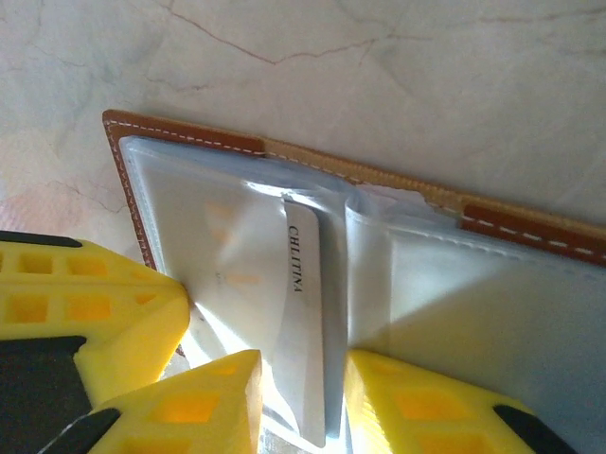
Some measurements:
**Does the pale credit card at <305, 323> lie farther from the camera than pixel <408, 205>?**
Yes

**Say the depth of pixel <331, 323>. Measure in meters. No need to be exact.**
The depth of pixel <331, 323> is 0.09 meters.

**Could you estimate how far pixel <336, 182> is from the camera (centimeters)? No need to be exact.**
Measured from the camera, pixel <336, 182> is 7 centimeters away.

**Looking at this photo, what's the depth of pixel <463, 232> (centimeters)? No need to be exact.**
The camera is separated from pixel <463, 232> by 6 centimeters.

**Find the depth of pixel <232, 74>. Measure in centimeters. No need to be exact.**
In this image, the depth of pixel <232, 74> is roughly 8 centimeters.

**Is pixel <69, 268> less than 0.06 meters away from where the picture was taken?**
No

